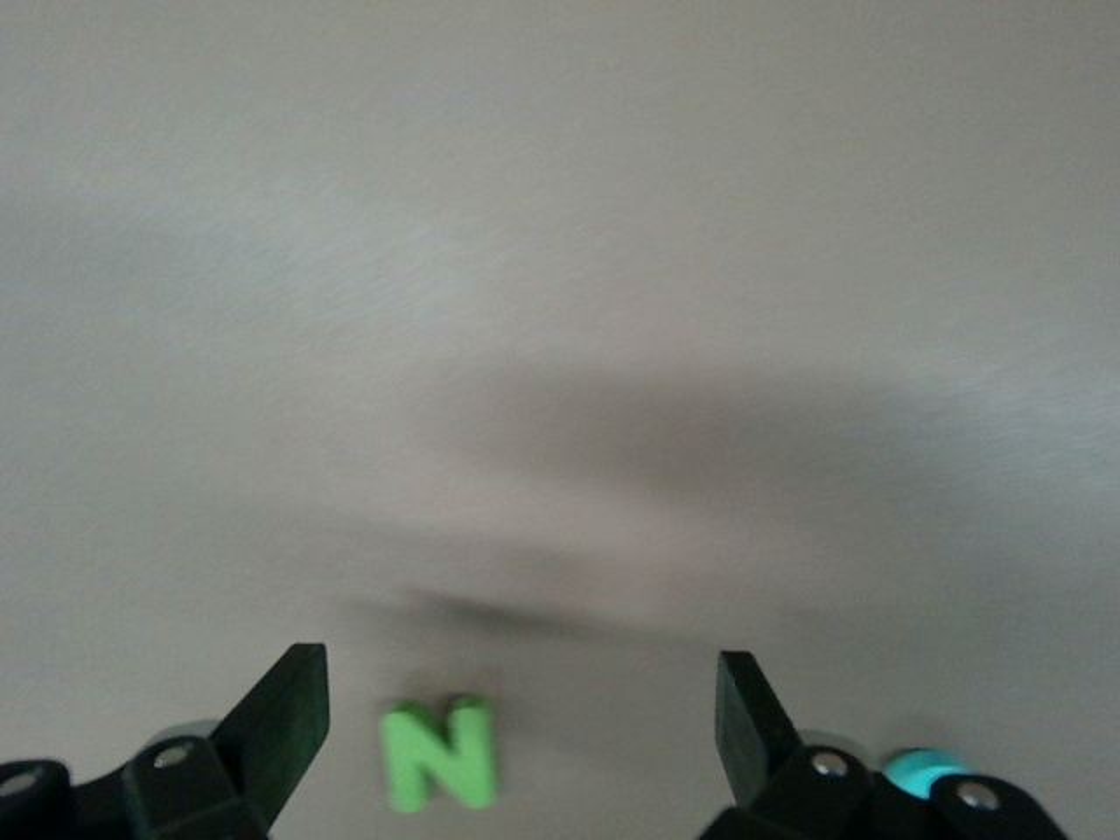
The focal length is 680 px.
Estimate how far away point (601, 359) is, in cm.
19.6
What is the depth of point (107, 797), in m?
0.102
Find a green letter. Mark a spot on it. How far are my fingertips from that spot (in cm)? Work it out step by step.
Where the fingertips would meet: pixel (522, 684), depth ≈ 16.4 cm
Green letter: pixel (422, 753), depth ≈ 20.2 cm
Forward = object depth − fingertip depth = 20.2 − 16.4 = 3.8 cm
Right of the fingertips ≈ -3.2 cm
Down from the fingertips ≈ 3.5 cm
Total distance = √(forward² + right² + down²) = √(3.8² + (-3.2)² + 3.5²) = 6.1 cm
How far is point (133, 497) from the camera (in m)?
0.203
